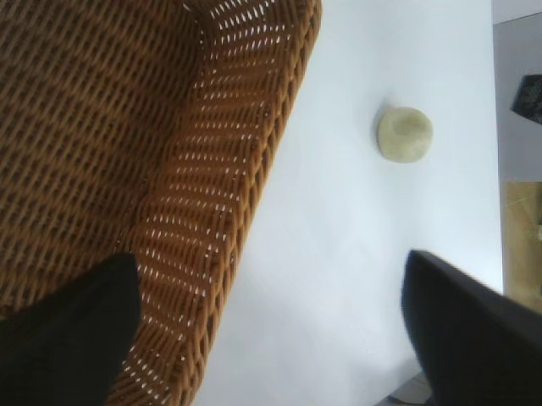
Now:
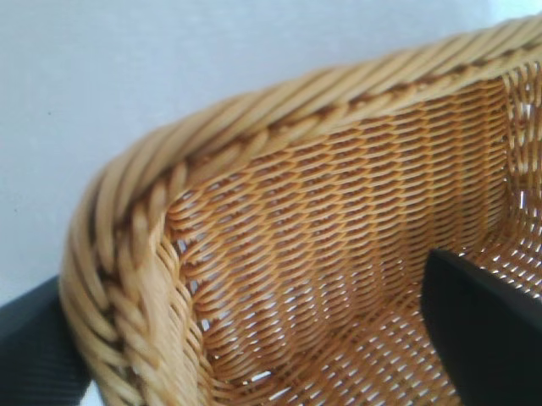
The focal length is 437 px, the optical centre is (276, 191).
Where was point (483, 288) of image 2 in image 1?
on the gripper
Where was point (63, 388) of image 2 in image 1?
on the gripper
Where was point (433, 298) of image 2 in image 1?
on the gripper
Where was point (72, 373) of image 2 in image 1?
on the gripper
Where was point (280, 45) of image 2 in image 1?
out of view
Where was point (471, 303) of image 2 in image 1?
on the gripper
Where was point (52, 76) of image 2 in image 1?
out of view
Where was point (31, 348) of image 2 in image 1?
on the gripper
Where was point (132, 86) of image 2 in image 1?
out of view
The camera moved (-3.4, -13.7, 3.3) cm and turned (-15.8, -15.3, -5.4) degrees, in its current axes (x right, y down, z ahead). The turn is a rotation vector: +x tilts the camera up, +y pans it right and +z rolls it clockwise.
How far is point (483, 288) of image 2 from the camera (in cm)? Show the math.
Match in image 1: it moves with the camera, so can't triangulate
Estimated depth: about 9.5 cm
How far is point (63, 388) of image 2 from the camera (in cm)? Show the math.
Match in image 1: it moves with the camera, so can't triangulate
Estimated depth: about 9.5 cm
